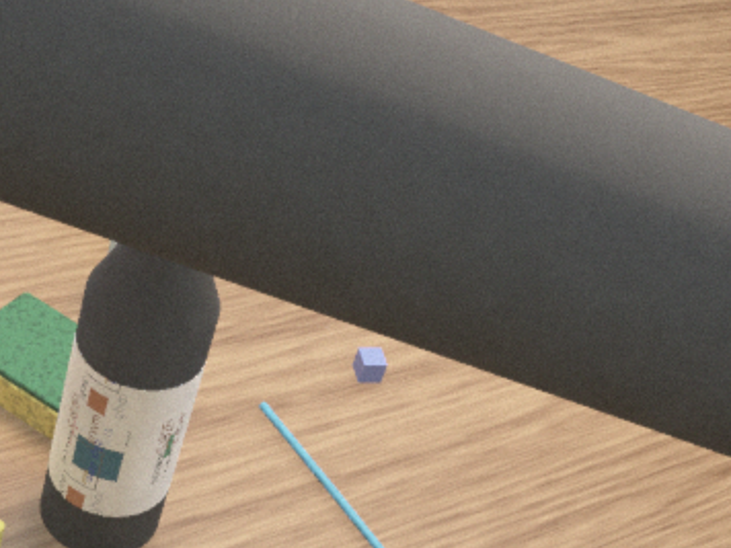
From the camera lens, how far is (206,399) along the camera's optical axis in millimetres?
1022

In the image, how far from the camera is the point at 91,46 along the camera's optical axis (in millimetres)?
304

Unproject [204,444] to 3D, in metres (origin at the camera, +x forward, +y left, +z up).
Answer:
(0.990, 0.110, -0.116)

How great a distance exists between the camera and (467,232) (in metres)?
0.32

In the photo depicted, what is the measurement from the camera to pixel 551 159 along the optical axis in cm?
32.4

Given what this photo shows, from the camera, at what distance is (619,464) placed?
1.09m

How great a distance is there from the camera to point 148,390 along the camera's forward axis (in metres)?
0.80

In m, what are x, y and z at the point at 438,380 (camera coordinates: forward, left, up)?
(1.105, -0.056, -0.082)

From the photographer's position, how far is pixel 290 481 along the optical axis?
3.235ft

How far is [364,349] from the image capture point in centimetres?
108.0

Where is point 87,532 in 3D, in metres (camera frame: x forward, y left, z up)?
(0.880, 0.169, -0.157)

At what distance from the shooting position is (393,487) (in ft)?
3.31
